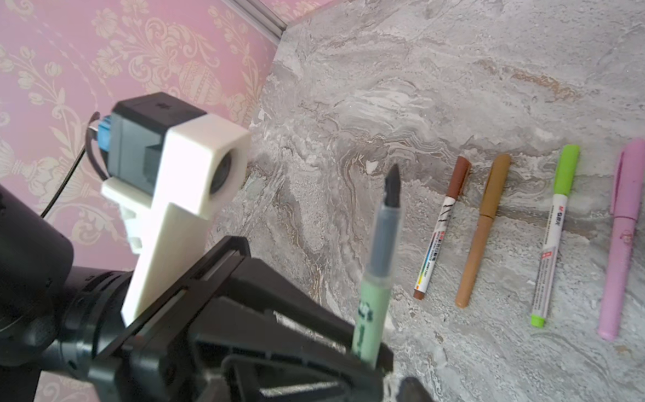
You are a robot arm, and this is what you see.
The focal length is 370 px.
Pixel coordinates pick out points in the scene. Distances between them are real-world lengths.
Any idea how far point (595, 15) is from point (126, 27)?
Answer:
72.0 centimeters.
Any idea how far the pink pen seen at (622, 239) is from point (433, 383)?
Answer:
18.3 centimeters.
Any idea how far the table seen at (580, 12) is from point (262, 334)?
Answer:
40.0 centimeters.
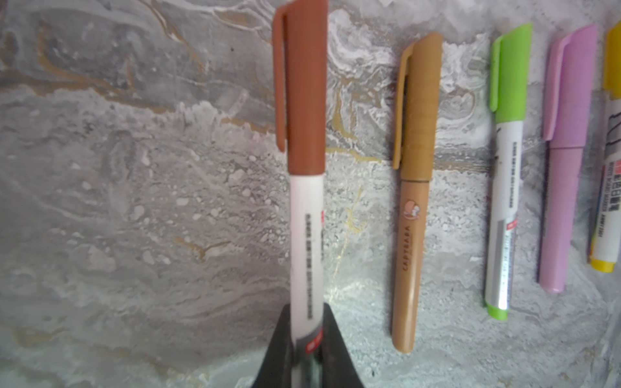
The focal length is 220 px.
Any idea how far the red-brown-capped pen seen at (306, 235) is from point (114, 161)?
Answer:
7.5 centimeters.
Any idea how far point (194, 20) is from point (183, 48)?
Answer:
1.0 centimeters.
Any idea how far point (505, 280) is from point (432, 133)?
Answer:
8.7 centimeters.
